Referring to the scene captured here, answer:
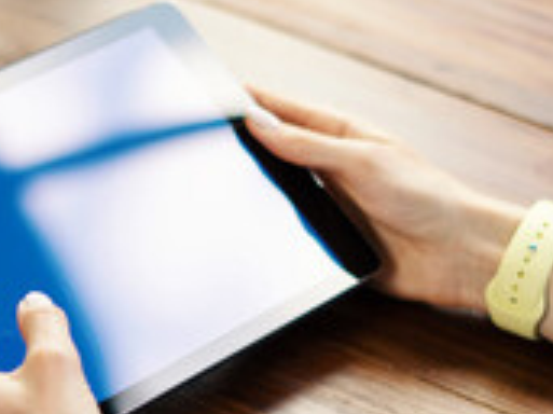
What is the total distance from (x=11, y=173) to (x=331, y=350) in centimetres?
23

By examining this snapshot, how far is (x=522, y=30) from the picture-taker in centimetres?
140

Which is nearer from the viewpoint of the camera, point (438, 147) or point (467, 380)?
point (467, 380)

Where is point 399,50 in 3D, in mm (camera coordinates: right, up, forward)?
(98, 125, 1356)

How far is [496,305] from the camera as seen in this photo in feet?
3.60

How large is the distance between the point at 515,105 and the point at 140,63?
33 cm

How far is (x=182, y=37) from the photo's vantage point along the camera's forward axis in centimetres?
116

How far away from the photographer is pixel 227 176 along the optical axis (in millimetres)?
1098

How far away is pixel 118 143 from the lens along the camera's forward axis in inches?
42.5

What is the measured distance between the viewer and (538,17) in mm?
1417

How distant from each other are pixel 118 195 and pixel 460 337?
24 centimetres

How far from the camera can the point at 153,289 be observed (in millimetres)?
1020

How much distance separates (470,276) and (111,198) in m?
0.24

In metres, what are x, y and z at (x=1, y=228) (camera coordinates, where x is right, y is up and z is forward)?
(-0.17, -0.01, 1.01)

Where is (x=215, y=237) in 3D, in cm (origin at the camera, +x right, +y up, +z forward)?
(-4, -2, 106)

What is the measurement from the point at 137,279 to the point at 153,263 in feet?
0.06

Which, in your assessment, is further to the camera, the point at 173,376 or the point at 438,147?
the point at 438,147

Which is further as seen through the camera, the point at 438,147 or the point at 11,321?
the point at 438,147

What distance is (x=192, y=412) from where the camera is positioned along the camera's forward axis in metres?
1.02

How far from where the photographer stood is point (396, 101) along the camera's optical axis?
130 cm

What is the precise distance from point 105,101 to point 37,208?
0.36 ft
